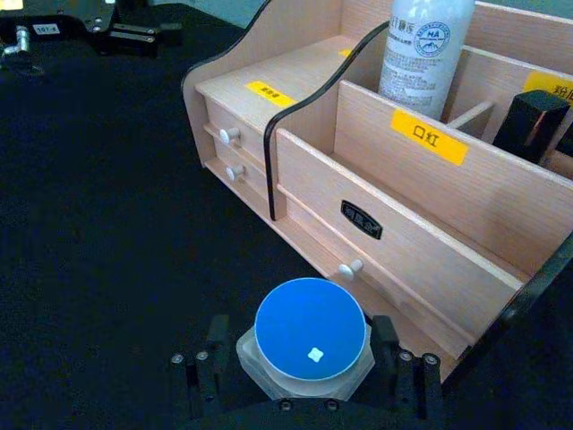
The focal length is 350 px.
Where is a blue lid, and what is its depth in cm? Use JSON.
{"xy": [309, 322], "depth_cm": 17.0}
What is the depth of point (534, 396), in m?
0.193
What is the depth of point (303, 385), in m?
0.156
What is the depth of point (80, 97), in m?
0.463
